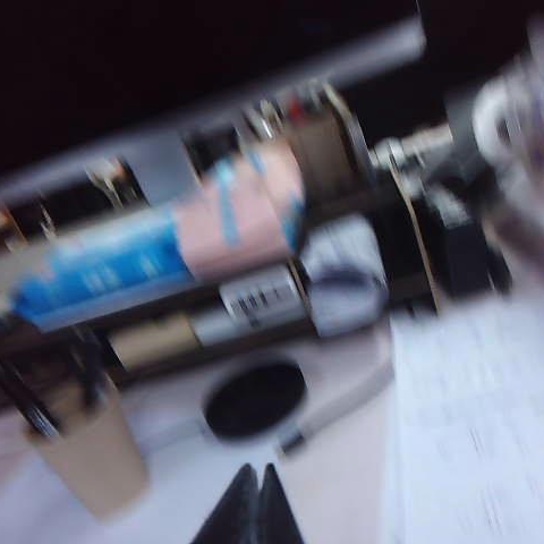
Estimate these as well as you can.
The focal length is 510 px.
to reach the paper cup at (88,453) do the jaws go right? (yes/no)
No.

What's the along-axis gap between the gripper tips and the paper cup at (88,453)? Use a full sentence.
Looking down the gripper's axis, the fingertips are behind the paper cup at (88,453) by 0.197 m.

